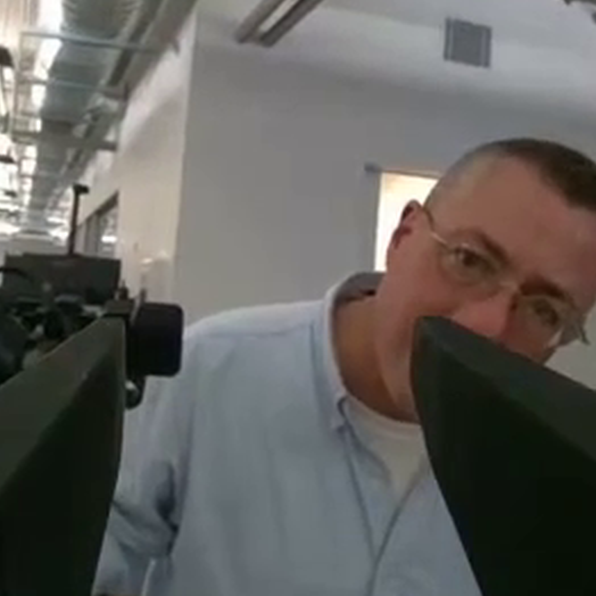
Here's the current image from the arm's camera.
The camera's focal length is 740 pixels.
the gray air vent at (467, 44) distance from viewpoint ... 4.219 m
